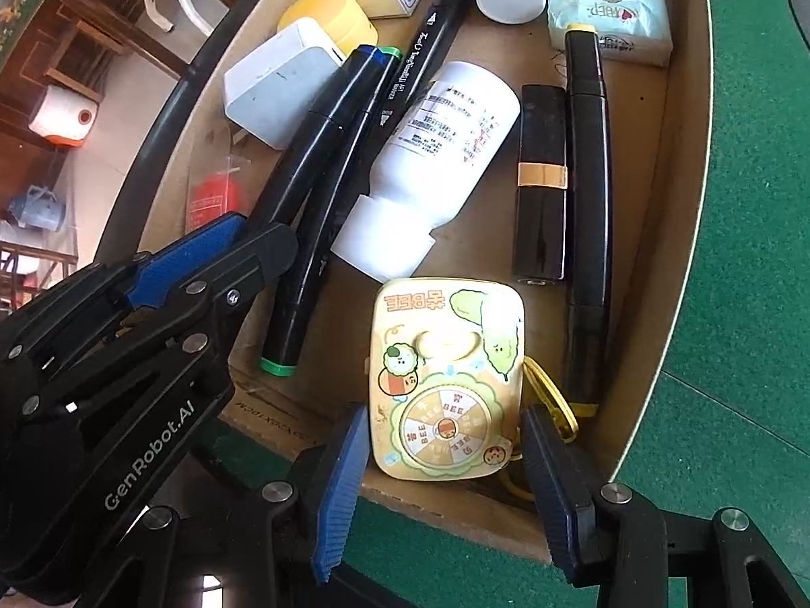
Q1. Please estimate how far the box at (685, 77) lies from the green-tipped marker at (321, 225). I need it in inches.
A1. 5.9 inches

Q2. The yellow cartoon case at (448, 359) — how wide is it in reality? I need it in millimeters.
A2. 44 millimeters

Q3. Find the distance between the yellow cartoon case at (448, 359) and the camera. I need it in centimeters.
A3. 11.4 centimeters

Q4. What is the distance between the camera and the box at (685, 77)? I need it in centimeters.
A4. 11.8 centimeters

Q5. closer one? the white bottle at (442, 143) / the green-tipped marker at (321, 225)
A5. the white bottle

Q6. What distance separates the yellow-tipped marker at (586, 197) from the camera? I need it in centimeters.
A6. 12.3 centimeters

